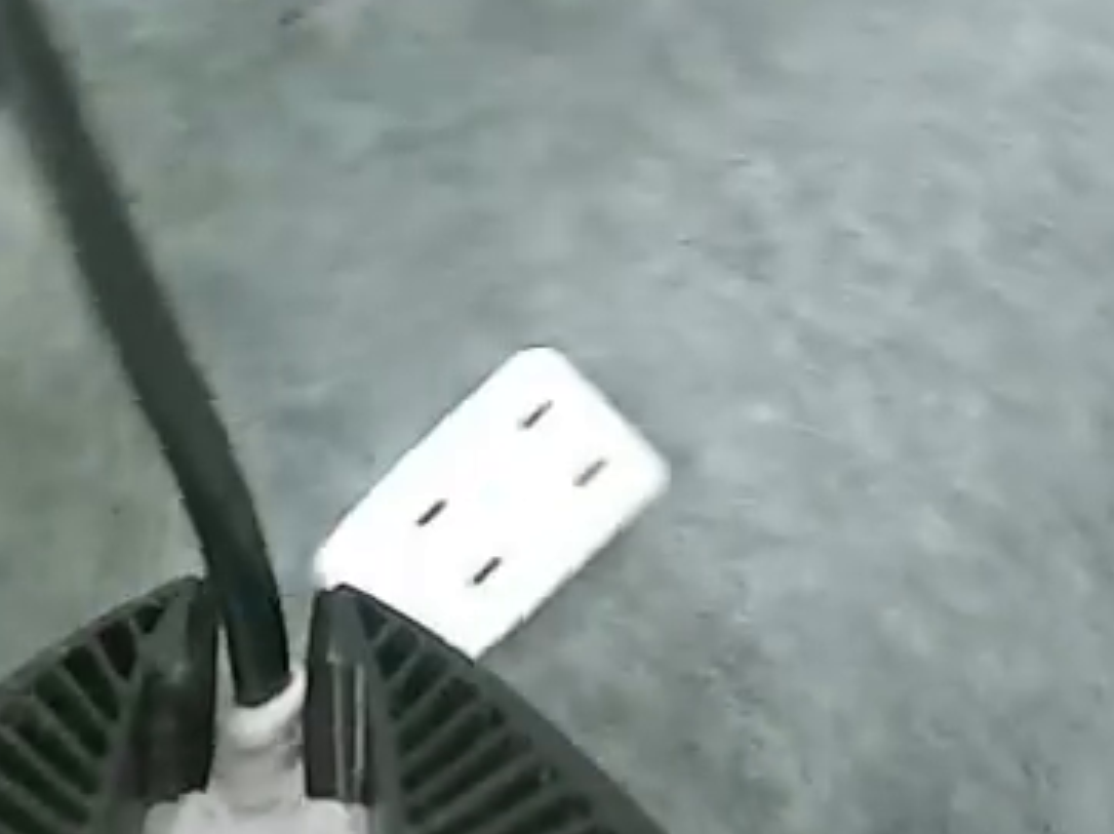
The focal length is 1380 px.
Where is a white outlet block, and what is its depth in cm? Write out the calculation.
Location: (493, 503)
Endpoints: (418, 444), (555, 591)
Size in pixels = sqrt((555 - 418)^2 + (591 - 444)^2) = 201 px
Actual size: about 3.0 cm
Distance from the camera = focal length * actual size / size in pixels = 1380 * 3.0 / 201 = 20.6 cm
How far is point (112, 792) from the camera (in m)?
0.101
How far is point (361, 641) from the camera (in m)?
0.120
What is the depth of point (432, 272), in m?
0.240
